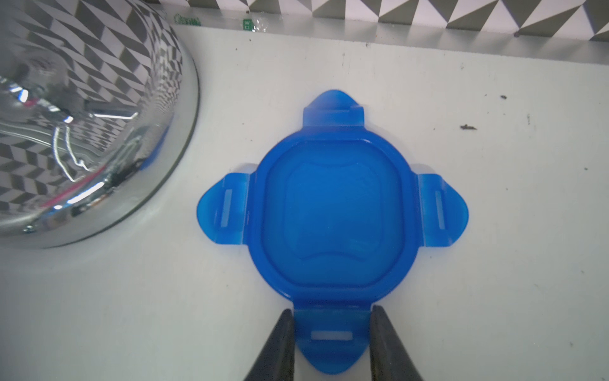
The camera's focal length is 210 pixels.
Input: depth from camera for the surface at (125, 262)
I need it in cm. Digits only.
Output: 10.8
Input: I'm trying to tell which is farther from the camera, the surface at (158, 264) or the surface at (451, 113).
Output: surface at (451, 113)
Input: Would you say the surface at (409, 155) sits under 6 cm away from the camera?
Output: No
